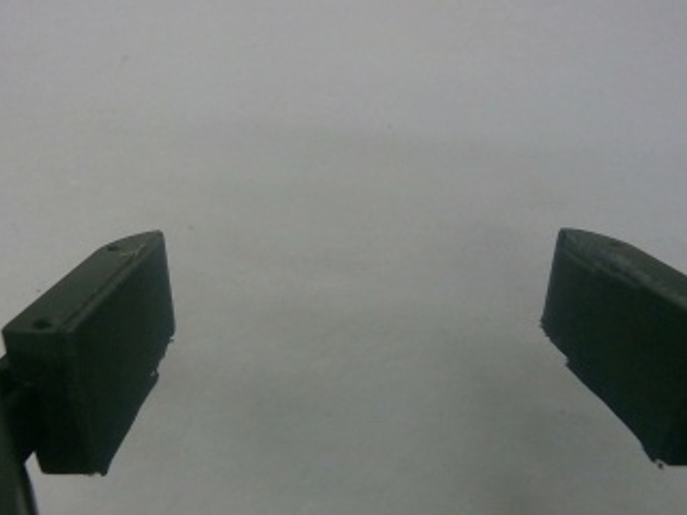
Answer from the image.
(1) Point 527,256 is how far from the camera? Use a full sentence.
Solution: The distance between the lens and point 527,256 is 13.7 cm.
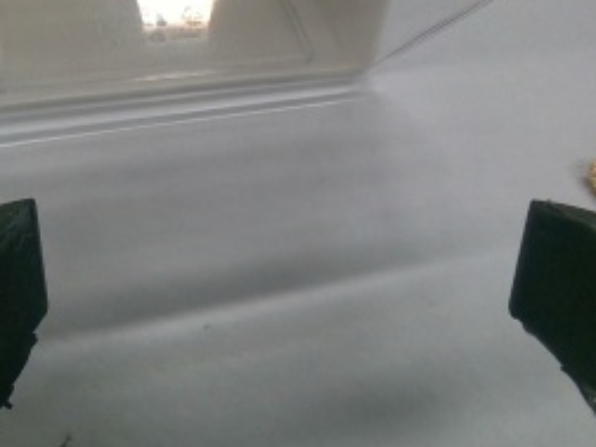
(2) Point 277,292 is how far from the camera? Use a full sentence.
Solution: The distance between the lens and point 277,292 is 12.3 cm.
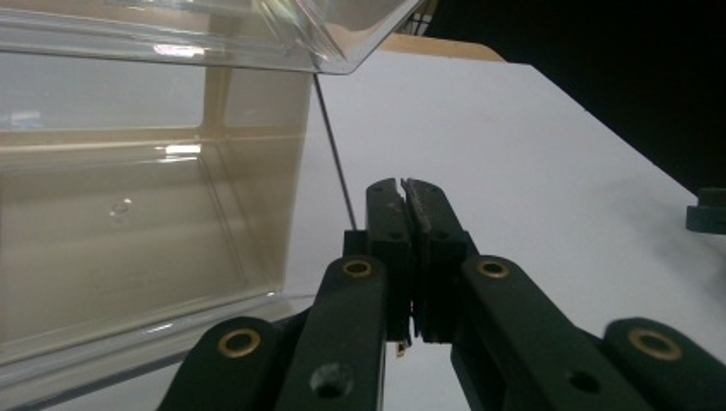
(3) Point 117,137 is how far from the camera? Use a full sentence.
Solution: The distance between the lens and point 117,137 is 22.9 cm.
